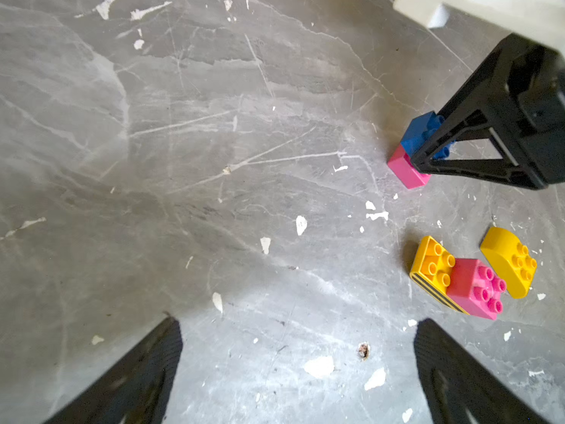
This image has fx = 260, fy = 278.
Would you say the end effector should go up or down, in its camera view, to point directly at the blue lego brick at column 423, row 127? up
How far do I shift left or right to line up with the blue lego brick at column 423, row 127? right by 10.2 cm
Is the pink brick at column 410, row 176 located on the left relative to the gripper in this image? no
